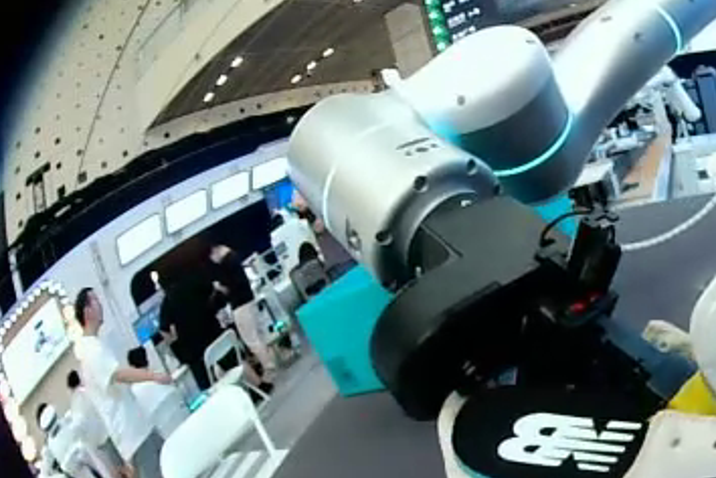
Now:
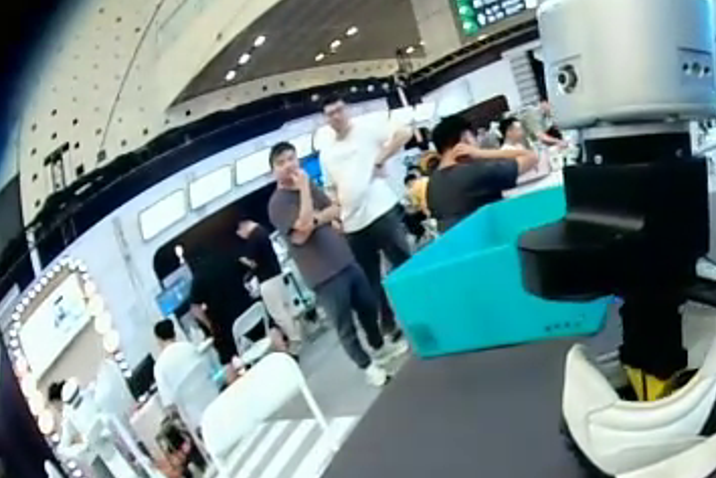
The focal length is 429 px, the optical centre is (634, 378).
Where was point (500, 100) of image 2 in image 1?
hidden
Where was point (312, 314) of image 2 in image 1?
[286, 341]
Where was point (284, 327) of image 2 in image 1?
[258, 354]
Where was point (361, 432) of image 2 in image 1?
out of view
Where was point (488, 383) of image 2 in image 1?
[401, 427]
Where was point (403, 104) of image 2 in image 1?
hidden
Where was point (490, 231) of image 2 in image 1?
hidden
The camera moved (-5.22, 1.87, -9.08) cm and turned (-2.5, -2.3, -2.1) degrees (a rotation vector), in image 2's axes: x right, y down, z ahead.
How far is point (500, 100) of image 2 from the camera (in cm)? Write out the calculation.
In image 1: hidden, so can't triangulate
Estimated depth ≈ 607.3 cm
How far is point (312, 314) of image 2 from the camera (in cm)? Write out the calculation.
In image 1: (286, 341)
Lens distortion: too large to triangulate
Estimated depth ≈ 398.7 cm
